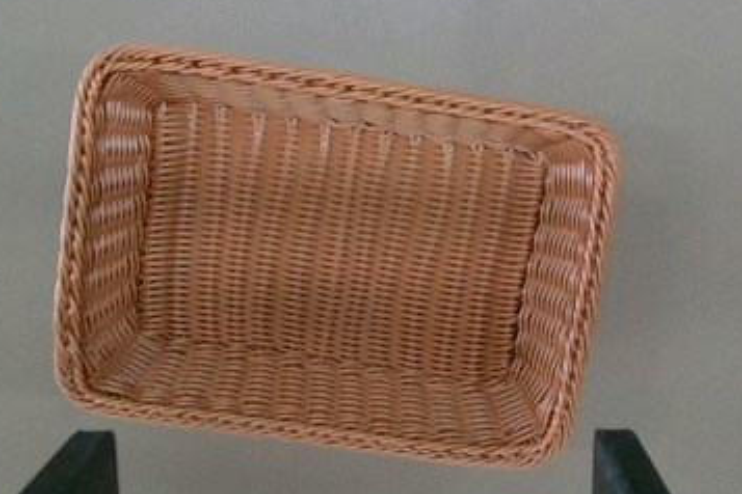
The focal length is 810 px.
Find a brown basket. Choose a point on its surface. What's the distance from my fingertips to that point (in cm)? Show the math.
Where the fingertips would meet: at (357, 448), depth ~ 16.4 cm
Brown basket: at (325, 258), depth ~ 57.5 cm
Ahead = object depth - fingertip depth = 57.5 - 16.4 = 41.1 cm
Right of the fingertips ~ -4.9 cm
Down from the fingertips ~ 1.9 cm
Total distance = sqrt(ahead**2 + right**2 + down**2) = sqrt(41.1**2 + (-4.9)**2 + 1.9**2) = 41.4 cm
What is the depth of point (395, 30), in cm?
55.7
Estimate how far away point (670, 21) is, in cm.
56.3
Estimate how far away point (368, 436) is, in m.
0.53
